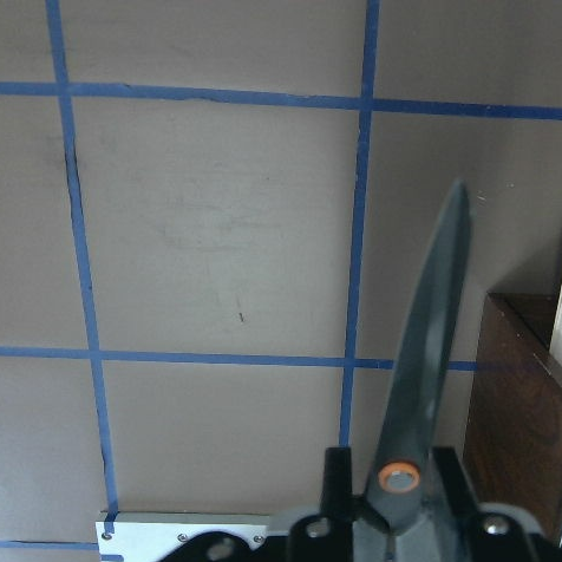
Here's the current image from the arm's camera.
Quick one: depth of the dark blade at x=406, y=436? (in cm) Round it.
Roughly 14cm from the viewpoint.
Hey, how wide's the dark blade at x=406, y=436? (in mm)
My estimate is 12mm.
